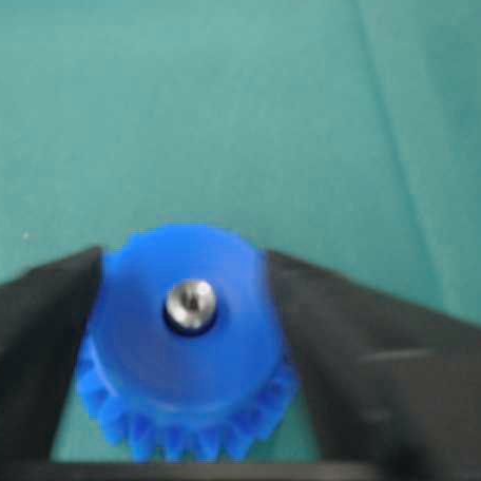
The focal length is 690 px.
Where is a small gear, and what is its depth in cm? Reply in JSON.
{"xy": [183, 340], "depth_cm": 16.5}
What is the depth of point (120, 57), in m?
0.261
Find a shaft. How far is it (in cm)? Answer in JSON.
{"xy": [191, 303], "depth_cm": 16.6}
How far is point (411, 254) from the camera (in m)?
0.226
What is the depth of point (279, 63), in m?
0.261
